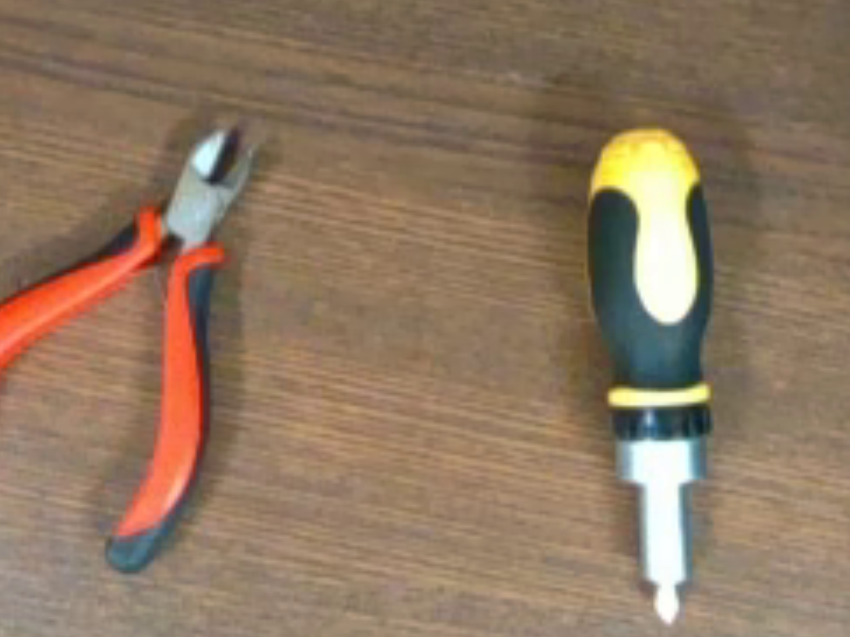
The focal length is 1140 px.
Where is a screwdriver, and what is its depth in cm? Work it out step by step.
Position in the image: (648, 197)
Opposite edges: (650, 131), (650, 586)
Apparent span = 586 − 131 = 455 px
Physical span ≈ 11.1 cm
Distance from the camera = focal length × physical span / apparent span = 1140 × 11.1 / 455 = 27.8 cm
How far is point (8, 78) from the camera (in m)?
0.294
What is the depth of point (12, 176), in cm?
29.1
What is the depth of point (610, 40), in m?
0.303
